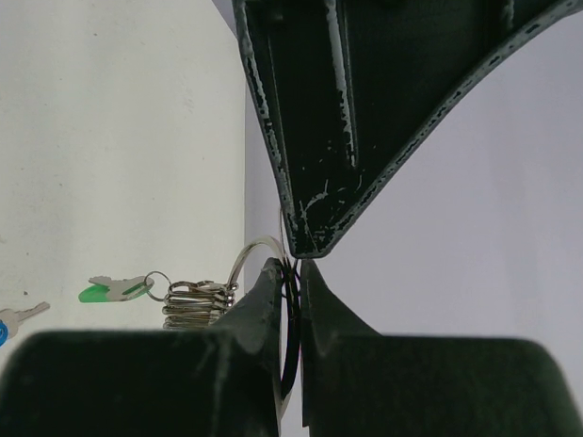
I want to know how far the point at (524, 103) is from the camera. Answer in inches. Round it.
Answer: 28
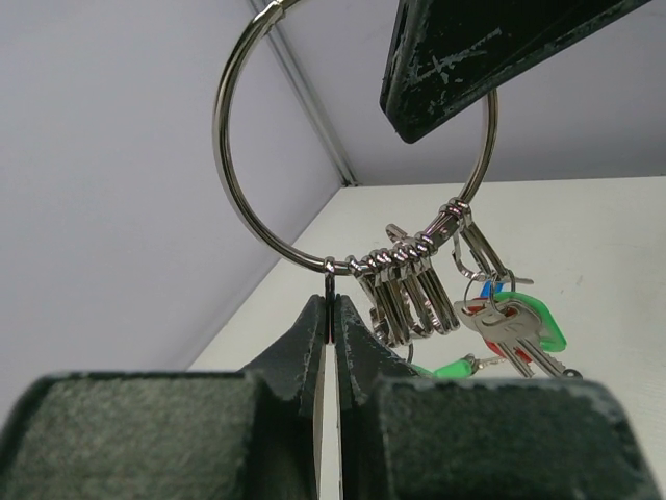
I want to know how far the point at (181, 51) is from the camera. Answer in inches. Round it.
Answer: 27
